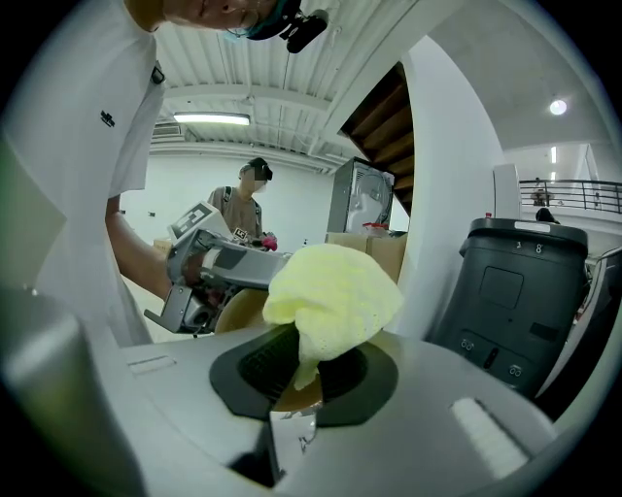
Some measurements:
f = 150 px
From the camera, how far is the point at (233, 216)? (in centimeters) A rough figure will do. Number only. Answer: 93
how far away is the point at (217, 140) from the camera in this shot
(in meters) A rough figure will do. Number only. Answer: 2.49
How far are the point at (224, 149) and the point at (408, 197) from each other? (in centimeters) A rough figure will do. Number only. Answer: 364
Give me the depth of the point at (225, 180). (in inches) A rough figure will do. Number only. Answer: 110
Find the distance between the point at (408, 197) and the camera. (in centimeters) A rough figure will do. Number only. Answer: 202
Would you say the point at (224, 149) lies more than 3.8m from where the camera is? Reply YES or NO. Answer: NO
